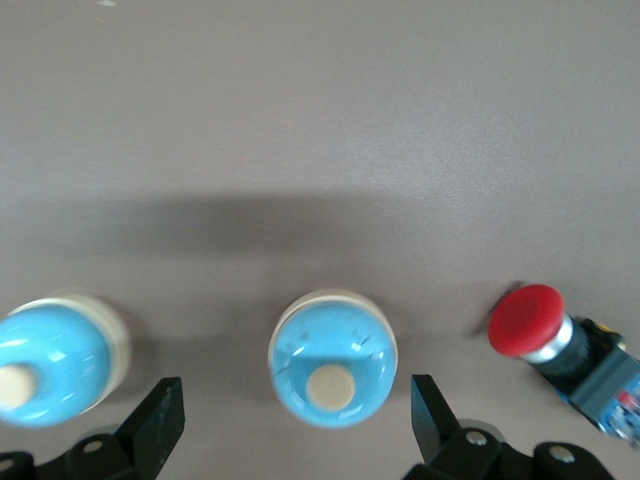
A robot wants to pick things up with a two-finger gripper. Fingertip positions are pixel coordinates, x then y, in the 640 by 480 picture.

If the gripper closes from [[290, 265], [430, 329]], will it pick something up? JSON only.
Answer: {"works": false, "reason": "slips"}

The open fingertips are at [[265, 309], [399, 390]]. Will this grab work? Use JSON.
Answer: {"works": true}

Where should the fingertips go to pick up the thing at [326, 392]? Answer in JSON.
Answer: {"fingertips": [[251, 343], [413, 353]]}

